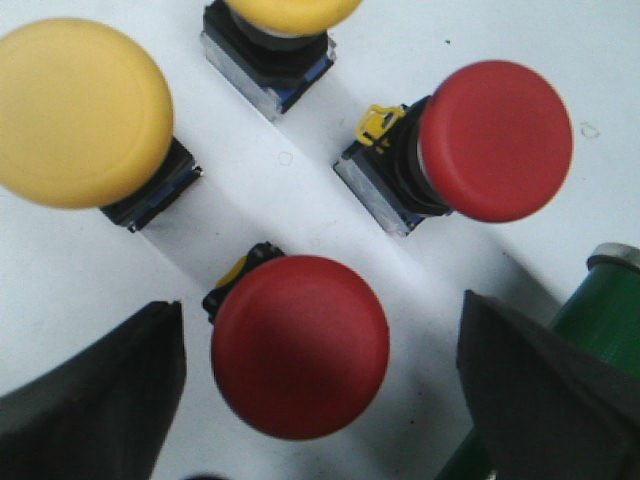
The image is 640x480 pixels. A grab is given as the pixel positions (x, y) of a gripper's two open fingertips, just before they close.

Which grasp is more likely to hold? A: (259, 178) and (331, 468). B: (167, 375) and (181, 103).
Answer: A

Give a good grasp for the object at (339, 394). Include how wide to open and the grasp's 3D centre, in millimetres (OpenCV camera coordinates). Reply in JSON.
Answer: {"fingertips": [[192, 407], [370, 251]], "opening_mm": 62, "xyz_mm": [-9, 29, 133]}

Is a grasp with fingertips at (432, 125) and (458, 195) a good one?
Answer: No

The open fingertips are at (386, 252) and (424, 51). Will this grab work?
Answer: Yes

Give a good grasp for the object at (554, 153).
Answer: [[409, 60], [481, 259]]

